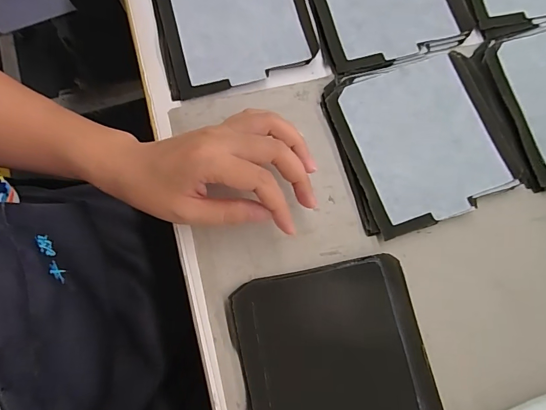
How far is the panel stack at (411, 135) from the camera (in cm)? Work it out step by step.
Opposite edges: (392, 67), (458, 216)
Physical size: about 13.6 cm
Size in pixels = sqrt((458 - 392)^2 + (216 - 67)^2) = 163 px
Focal length: about 380 px
Distance from the camera = focal length * physical size / size in pixels = 380 * 13.6 / 163 = 31.7 cm
